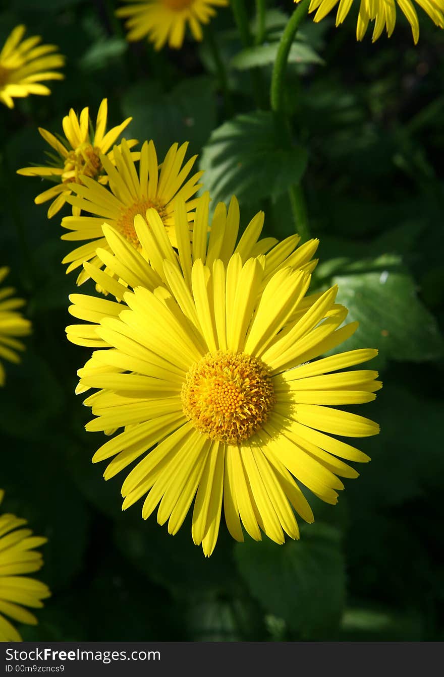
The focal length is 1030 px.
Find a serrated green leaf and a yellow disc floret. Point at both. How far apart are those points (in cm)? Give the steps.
Serrated green leaf: pixel (298, 579), depth ≈ 26.7 cm
Yellow disc floret: pixel (228, 395), depth ≈ 20.7 cm
Offset in the image plane ≈ 5.4 cm
Depth offset = 26.7 − 20.7 = 6.0 cm
Straight-line distance = √(offset in the image plane² + depth offset²) = √(5.4² + 6.0²) = 8.1 cm
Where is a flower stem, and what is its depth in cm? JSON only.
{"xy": [219, 70], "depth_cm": 30.8}
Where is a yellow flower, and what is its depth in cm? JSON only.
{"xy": [224, 392], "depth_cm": 20.6}
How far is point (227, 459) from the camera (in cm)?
21.1
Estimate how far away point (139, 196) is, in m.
0.216
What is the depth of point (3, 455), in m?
0.333
